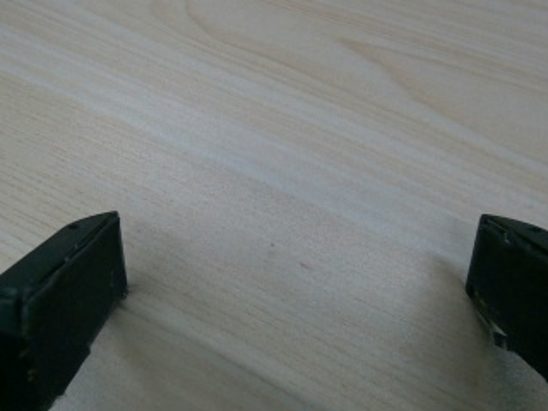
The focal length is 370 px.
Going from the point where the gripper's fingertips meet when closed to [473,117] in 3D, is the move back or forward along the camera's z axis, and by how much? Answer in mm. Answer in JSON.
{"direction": "forward", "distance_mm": 18}

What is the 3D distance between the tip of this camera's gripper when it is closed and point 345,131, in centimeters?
4.1

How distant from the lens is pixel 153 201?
113mm

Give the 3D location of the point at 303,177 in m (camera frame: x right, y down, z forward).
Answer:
(0.009, -0.009, 0.118)

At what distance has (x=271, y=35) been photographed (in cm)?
14.7

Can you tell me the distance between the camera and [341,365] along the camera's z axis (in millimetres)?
94

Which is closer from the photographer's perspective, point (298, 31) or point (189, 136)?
point (189, 136)

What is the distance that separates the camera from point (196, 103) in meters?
0.130

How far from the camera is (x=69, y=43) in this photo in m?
0.142

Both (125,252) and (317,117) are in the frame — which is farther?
(317,117)

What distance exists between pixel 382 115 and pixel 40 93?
0.122 meters

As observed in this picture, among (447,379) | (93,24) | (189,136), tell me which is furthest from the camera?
(93,24)

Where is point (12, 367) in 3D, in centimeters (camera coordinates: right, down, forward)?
(-4.0, 2.5, 5.5)

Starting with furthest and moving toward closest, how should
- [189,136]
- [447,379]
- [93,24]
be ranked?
[93,24] > [189,136] > [447,379]

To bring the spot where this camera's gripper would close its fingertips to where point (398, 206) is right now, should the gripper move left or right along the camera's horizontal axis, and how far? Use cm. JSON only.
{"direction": "right", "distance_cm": 3.3}

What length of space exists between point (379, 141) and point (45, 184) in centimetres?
10.9

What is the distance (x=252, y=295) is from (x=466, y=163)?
0.081 m

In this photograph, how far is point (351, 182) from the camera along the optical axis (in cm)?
11.8

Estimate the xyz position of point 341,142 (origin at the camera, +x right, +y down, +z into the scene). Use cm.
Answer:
(2.2, -2.1, 12.4)

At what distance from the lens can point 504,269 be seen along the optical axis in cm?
7.9

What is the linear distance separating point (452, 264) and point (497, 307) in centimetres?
2.5

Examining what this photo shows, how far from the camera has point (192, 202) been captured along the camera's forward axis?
11.3 centimetres

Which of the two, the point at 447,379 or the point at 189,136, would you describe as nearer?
the point at 447,379

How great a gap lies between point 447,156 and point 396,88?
3.2 centimetres

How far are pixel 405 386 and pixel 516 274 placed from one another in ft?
0.126

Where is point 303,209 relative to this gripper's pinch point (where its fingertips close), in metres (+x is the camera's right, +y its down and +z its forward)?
(0.004, -0.007, 0.000)

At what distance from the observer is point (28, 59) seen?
0.452 feet
